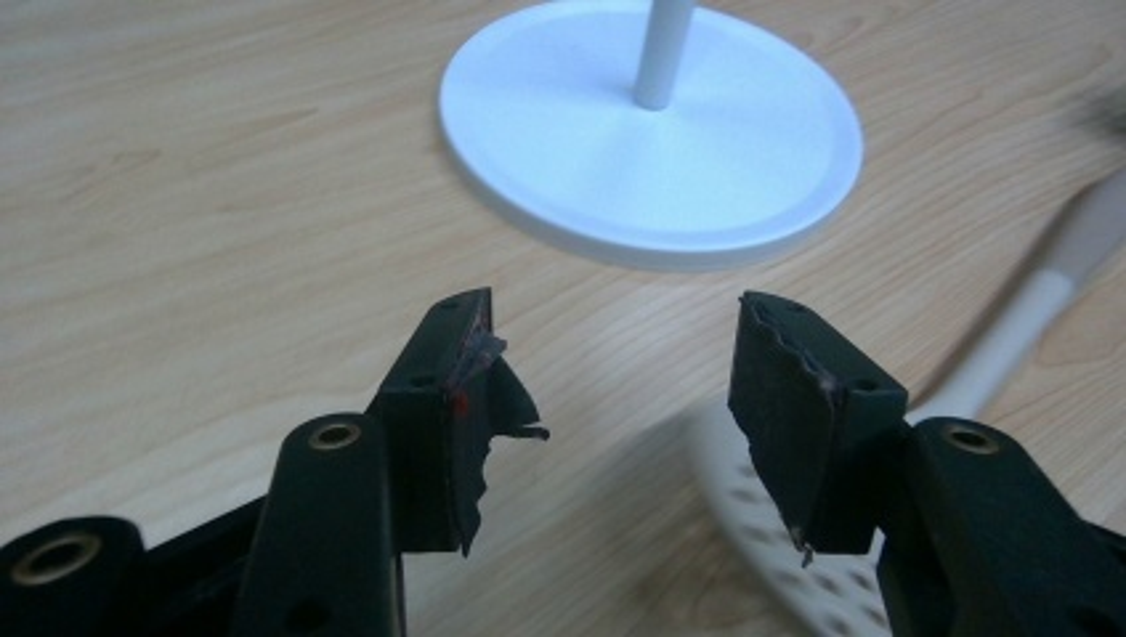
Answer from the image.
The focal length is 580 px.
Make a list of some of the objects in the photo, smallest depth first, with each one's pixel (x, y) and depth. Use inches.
- white slotted spatula: [832, 593], 6.5 in
- white round stand: [721, 144], 10.9 in

